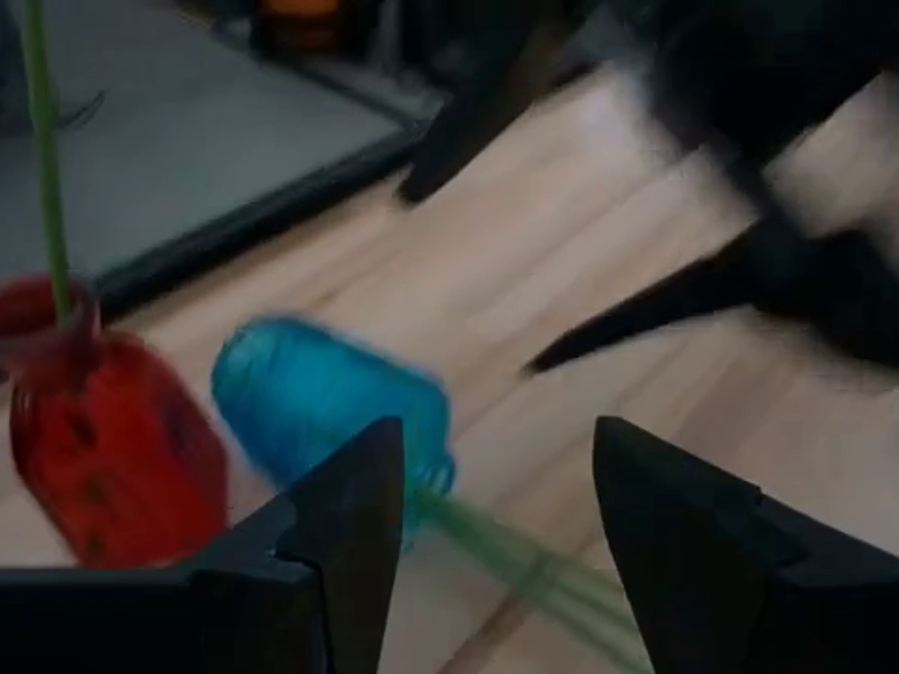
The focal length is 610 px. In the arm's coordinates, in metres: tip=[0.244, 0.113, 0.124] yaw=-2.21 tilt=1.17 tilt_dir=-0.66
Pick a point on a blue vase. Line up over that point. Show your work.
Blue vase: pixel (304, 386)
Spot straight below the gripper: below the picture
Error right in the picture: about -0.056 m
Error up in the picture: about 0.075 m
Picture right, in the arm's axes = (cos(yaw), sin(yaw)) = (cos(-2.21), sin(-2.21)) = (-0.597, -0.803)
Picture up, in the arm's axes = (-sin(yaw), cos(yaw)) = (0.803, -0.597)
Move = error right * picture right + error up * picture up = -0.056 * (-0.597, -0.803) + 0.075 * (0.803, -0.597) = (0.094, 0.000) m
New position = tip + move = (0.244, 0.113) + (0.094, 0.000) = (0.338, 0.113) m
Distance to move = sqrt(0.094^2 + 0.000^2) = 0.094 m
Already lined up (within 0.02 m)? 0.094 >= 0.02, so no
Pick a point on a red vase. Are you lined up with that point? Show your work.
Red vase: pixel (117, 448)
Spot straight below the gripper: below the picture
Error right in the picture: about -0.111 m
Error up in the picture: about 0.049 m
Picture right, in the arm's axes = (cos(yaw), sin(yaw)) = (cos(-2.21), sin(-2.21)) = (-0.597, -0.803)
Picture up, in the arm's axes = (-sin(yaw), cos(yaw)) = (0.803, -0.597)
Move = error right * picture right + error up * picture up = -0.111 * (-0.597, -0.803) + 0.049 * (0.803, -0.597) = (0.106, 0.060) m
New position = tip + move = (0.244, 0.113) + (0.106, 0.060) = (0.350, 0.173) m
Distance to move = sqrt(0.106^2 + 0.060^2) = 0.122 m
Lined up (within 0.02 m)? 0.122 >= 0.02, so no
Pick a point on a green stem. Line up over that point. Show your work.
Green stem: pixel (62, 279)
Spot straight below the gripper: below the picture
Error right in the picture: about -0.118 m
Error up in the picture: about 0.070 m
Picture right, in the arm's axes = (cos(yaw), sin(yaw)) = (cos(-2.21), sin(-2.21)) = (-0.597, -0.803)
Picture up, in the arm's axes = (-sin(yaw), cos(yaw)) = (0.803, -0.597)
Move = error right * picture right + error up * picture up = -0.118 * (-0.597, -0.803) + 0.070 * (0.803, -0.597) = (0.127, 0.053) m
New position = tip + move = (0.244, 0.113) + (0.127, 0.053) = (0.371, 0.166) m
Distance to move = sqrt(0.127^2 + 0.053^2) = 0.138 m
Already lined up (within 0.02 m)? 0.138 >= 0.02, so no
